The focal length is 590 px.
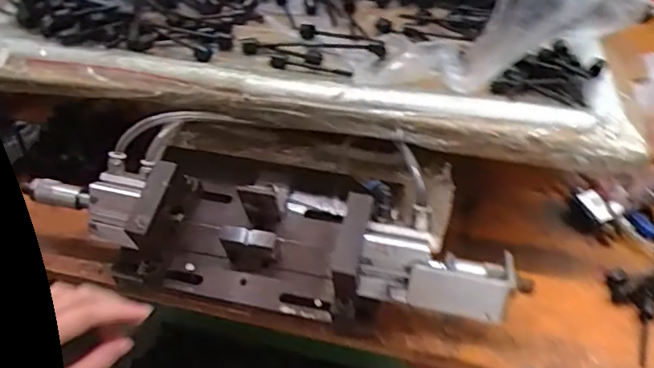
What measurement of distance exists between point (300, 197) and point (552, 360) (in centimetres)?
26.5

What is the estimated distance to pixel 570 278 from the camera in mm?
556

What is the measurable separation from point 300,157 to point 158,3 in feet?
0.794

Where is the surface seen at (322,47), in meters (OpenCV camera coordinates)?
(-0.004, -0.137, 0.585)

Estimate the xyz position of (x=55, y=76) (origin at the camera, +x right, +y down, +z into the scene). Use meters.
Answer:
(-0.260, -0.103, 0.562)

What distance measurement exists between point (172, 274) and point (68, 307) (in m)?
0.114

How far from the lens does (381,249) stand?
1.535ft

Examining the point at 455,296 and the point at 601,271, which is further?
the point at 601,271

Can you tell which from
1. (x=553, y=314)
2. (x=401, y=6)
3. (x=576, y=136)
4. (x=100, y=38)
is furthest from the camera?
(x=401, y=6)

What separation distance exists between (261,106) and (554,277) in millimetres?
318

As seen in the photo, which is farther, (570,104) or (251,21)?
(251,21)

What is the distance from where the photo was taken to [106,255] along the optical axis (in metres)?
0.576

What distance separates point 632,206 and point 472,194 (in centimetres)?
15.9

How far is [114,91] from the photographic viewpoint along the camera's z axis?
554 mm

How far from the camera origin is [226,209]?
0.564 metres

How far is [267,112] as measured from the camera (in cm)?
52.7

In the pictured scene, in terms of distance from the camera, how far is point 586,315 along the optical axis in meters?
0.526

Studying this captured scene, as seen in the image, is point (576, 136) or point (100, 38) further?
point (100, 38)

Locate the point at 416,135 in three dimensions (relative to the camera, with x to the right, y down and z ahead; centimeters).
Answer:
(7.8, -4.2, 51.0)

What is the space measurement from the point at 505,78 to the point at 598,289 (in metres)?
0.214

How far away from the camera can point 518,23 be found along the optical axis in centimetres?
46.7

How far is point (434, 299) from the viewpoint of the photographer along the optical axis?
18.40 inches

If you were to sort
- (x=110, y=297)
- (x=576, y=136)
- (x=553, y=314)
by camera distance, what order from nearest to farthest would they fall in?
(x=110, y=297)
(x=576, y=136)
(x=553, y=314)
